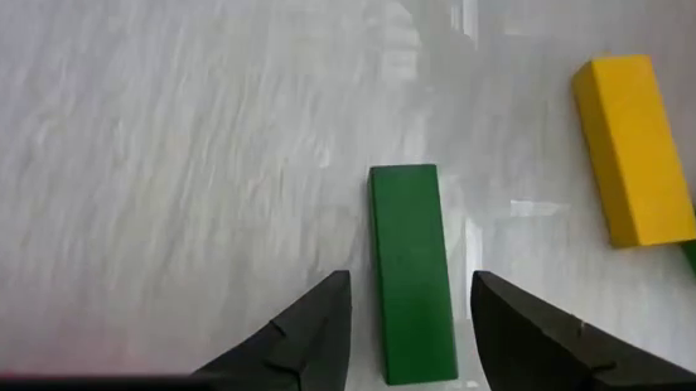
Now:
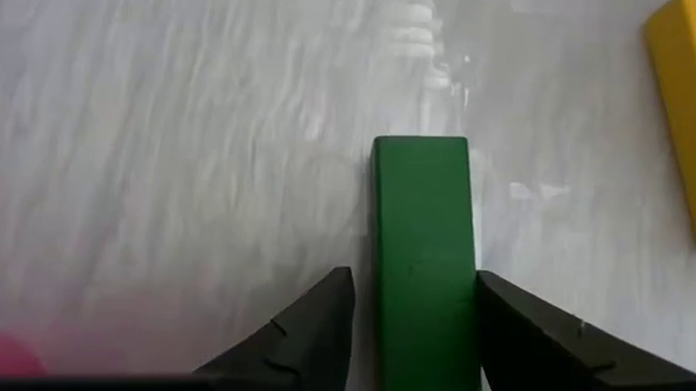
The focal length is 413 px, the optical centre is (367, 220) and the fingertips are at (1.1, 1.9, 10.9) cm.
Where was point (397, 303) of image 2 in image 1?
[392, 282]
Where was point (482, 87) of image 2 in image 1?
[449, 125]
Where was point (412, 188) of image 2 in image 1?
[396, 202]
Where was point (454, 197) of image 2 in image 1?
[426, 208]
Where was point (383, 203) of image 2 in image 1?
[378, 217]
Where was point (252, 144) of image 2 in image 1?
[281, 171]
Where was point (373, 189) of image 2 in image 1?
[371, 207]
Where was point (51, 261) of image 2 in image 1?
[137, 260]
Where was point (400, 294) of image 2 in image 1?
[394, 277]
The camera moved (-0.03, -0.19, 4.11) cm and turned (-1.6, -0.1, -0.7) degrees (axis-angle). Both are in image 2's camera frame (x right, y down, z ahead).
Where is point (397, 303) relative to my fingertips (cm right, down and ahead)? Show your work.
In image 1: (392, 282)
Lens distortion: small
With the camera's turn undone = (392, 282) rotated by (1.6, 0.1, 0.7) degrees = (392, 271)
Disparity in y = 271 - 303 = -32 px
Pixels from centre = 271 - 220 = 51 px
Depth = (focal length * move down - pixels from centre * move ahead) / disparity = (413 * (-0.19) - 51 * 4.11) / (-32) = (-78.47 - 209.61) / (-32) = -288.08 / (-32) = 9.0 cm
Right of the camera = (x - centre x) * depth / focal length = (397 - 367) * 9.0 / 413 = 0.7 cm
Down from the camera = (y - centre y) * depth / focal length = (303 - 220) * 9.0 / 413 = 1.8 cm
From the fingertips = (right, down, depth) - fingertips = (0.7, 1.8, 9.0) - (1.1, 1.9, 10.9) = (-0.4, -0.1, -1.9) cm
Between the fingers? yes
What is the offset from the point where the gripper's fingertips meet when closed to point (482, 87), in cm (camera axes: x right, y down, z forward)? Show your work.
In image 1: (449, 125)
Lens distortion: small
With the camera's turn undone = (449, 125) rotated by (1.6, 0.1, 0.7) degrees = (452, 114)
Disparity in x = 452 - 482 = -30 px
Pixels from centre = 452 - 367 = 85 px
Depth = (focal length * move right - pixels from centre * move ahead) / disparity = (413 * (-0.03) - 85 * 4.11) / (-30) = (-12.39 - 349.35) / (-30) = -361.74 / (-30) = 12.1 cm
Right of the camera = (x - centre x) * depth / focal length = (482 - 367) * 12.1 / 413 = 3.4 cm
Down from the camera = (y - centre y) * depth / focal length = (87 - 220) * 12.1 / 413 = -3.9 cm
From the fingertips = (right, down, depth) - fingertips = (3.4, -3.9, 12.1) - (1.1, 1.9, 10.9) = (2.3, -5.8, 1.2) cm
Between the fingers? no
